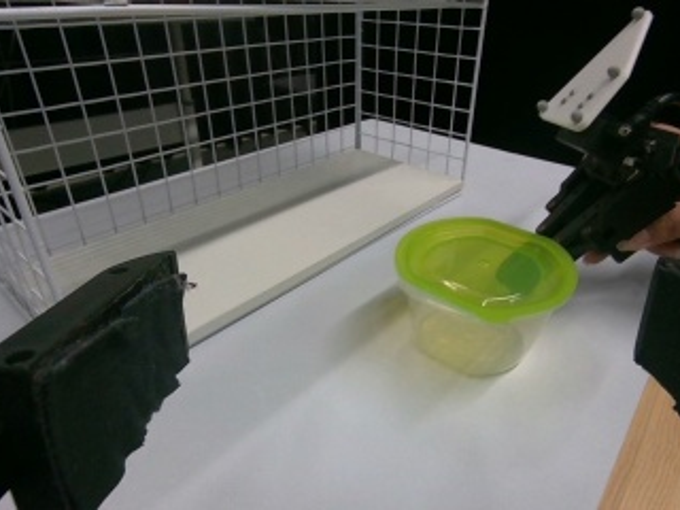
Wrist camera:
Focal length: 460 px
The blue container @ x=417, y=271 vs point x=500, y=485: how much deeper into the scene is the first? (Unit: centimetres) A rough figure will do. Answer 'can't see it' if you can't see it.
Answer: can't see it
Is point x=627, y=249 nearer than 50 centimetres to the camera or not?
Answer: Yes
